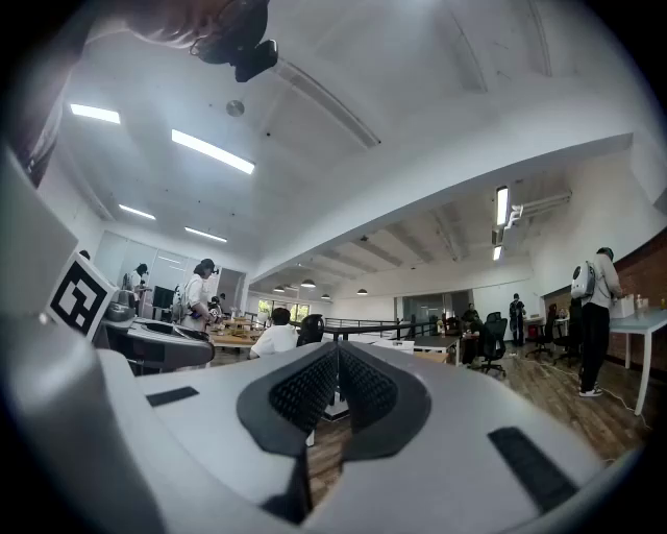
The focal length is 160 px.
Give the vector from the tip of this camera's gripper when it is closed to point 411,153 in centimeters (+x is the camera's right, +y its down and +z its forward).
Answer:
(82.8, -130.0, 135.7)

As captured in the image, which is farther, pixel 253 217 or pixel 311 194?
pixel 253 217

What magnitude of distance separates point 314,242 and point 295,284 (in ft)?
15.035

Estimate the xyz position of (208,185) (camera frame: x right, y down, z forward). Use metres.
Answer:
(-3.129, -1.931, 2.945)

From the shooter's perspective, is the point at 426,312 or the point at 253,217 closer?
the point at 253,217

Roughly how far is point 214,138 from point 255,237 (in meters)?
3.929

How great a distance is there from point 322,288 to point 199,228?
571.8cm

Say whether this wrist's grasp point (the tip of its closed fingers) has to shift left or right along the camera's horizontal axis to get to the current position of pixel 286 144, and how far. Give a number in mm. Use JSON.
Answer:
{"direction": "left", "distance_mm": 870}

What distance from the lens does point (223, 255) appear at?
487.8 centimetres

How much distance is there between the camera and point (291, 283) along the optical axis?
6.588 m

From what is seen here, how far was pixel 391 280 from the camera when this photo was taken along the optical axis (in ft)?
23.114

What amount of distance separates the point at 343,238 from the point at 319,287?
17.356ft

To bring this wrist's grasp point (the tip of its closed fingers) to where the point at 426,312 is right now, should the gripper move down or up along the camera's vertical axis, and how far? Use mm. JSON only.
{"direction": "down", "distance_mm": 1956}

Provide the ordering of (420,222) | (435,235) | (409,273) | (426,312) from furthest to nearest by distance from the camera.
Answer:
1. (409,273)
2. (426,312)
3. (435,235)
4. (420,222)

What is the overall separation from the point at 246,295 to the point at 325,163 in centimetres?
494.5

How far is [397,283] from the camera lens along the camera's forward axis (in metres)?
6.879

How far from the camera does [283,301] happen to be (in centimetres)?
641.4

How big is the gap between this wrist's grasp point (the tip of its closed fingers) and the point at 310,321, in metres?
1.385

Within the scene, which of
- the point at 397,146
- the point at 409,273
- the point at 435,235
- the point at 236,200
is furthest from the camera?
the point at 409,273

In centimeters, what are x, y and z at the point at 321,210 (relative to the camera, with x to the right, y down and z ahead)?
(-28.4, -94.0, 261.9)

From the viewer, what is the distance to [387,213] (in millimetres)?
1535

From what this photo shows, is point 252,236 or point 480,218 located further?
point 252,236

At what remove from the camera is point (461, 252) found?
5097mm

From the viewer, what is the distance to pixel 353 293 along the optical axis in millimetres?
7413

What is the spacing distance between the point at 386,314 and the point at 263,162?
6.405 m

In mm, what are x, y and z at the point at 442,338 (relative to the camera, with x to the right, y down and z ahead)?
(1971, 1394, 2500)

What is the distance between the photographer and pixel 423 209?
139.7 centimetres
